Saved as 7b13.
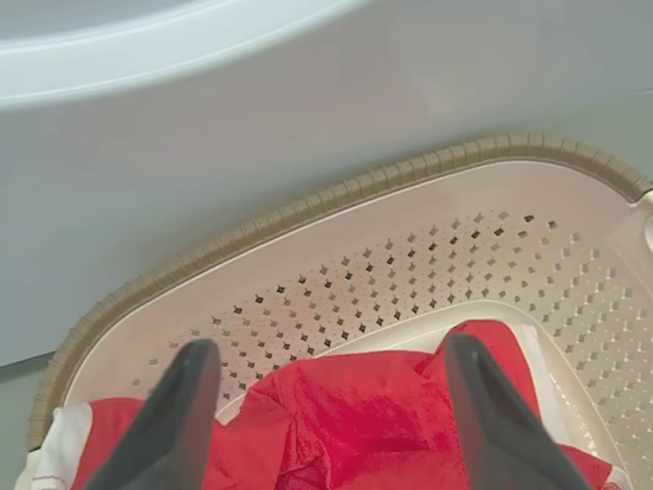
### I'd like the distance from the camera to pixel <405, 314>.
~30.8 centimetres

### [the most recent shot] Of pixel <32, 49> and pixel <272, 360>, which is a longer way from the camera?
Pixel <272, 360>

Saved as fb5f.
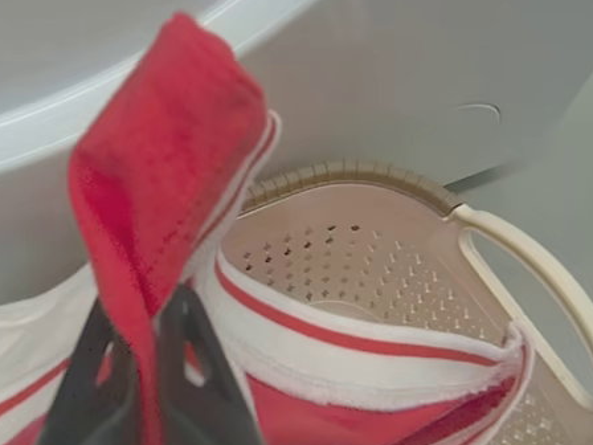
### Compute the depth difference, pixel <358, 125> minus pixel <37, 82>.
~10.2 centimetres

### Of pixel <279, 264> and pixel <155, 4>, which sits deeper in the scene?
Pixel <279, 264>

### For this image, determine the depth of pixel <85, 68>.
~19.3 centimetres

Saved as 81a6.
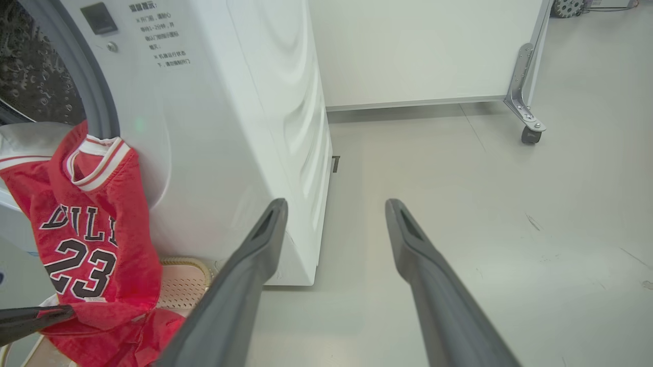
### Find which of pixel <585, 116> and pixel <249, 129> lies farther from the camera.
Pixel <585, 116>

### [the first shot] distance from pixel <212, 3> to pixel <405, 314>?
~19.7 centimetres

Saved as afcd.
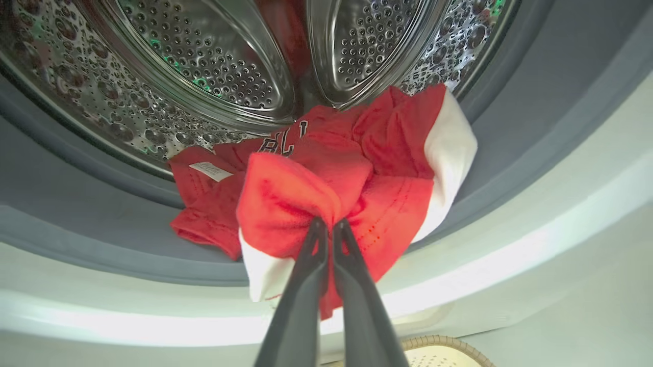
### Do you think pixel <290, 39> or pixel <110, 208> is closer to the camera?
Pixel <110, 208>

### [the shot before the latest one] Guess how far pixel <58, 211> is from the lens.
~30.9 centimetres

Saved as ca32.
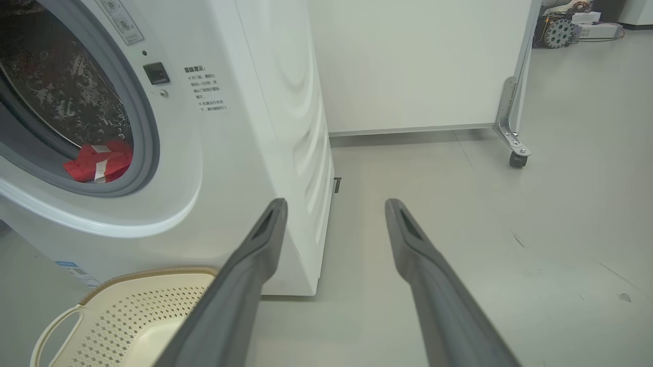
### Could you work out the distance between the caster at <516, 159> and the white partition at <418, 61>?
~39.1 centimetres

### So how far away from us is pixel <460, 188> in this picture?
~67.4 centimetres

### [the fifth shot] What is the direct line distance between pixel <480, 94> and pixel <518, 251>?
~48.8 centimetres

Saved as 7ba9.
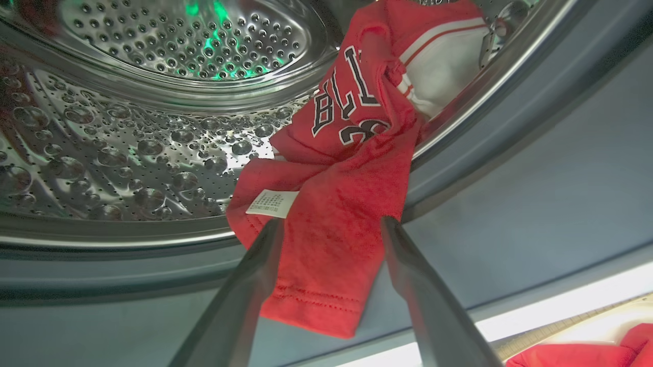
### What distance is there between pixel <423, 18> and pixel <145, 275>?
~23.6 centimetres

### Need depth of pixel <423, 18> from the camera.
~17.2 centimetres

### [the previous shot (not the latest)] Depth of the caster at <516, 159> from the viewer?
~68.3 centimetres

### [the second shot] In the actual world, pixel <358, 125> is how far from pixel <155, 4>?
~13.1 centimetres

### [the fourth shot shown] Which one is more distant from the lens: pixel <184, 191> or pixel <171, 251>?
Pixel <184, 191>

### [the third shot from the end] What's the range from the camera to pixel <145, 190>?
~16.4 centimetres

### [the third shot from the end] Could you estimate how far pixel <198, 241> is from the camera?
~15.4 centimetres

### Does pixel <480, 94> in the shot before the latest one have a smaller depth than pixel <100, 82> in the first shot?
Nope

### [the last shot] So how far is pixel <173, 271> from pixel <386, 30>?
~20.9 centimetres

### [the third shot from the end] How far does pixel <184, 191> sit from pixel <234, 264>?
~6.9 centimetres

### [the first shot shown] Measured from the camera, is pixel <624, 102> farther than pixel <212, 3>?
Yep

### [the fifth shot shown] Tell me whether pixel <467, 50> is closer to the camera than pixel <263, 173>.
Nope

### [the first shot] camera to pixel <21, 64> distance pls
~15.7 centimetres

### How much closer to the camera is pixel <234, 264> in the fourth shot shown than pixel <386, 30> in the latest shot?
2.4 centimetres

